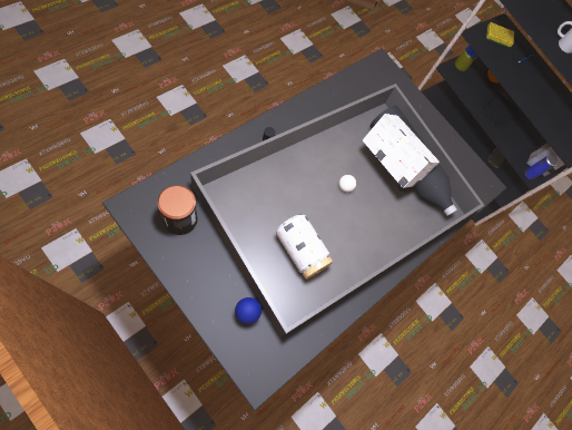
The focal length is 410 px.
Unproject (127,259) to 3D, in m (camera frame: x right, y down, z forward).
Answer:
(-0.654, 0.184, 1.728)

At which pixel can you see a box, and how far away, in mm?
(400, 150), 951 mm

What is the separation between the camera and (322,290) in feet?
3.051

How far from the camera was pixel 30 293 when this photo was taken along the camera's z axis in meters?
0.875

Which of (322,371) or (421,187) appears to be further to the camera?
(322,371)

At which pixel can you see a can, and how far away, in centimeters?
[178, 209], 83.2 centimeters

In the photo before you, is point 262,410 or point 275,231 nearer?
point 275,231

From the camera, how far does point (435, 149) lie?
106.1cm

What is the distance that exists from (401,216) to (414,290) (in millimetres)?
973

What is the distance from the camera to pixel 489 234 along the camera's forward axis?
6.781 ft

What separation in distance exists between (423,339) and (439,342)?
78mm

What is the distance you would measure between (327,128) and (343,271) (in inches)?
15.28

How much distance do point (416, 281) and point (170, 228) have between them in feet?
4.486

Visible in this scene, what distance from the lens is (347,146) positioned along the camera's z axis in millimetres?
1084

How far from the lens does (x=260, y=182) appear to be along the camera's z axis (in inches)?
39.52

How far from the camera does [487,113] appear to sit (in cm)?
178.4

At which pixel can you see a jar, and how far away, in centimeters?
(304, 245), 88.0 centimeters

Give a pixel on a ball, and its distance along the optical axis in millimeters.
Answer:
[247, 311], 834 millimeters

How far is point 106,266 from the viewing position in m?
1.703

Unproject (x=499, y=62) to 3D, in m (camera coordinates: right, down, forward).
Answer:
(0.876, -0.623, 1.645)

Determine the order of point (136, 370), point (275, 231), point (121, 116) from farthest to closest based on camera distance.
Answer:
point (121, 116) → point (136, 370) → point (275, 231)
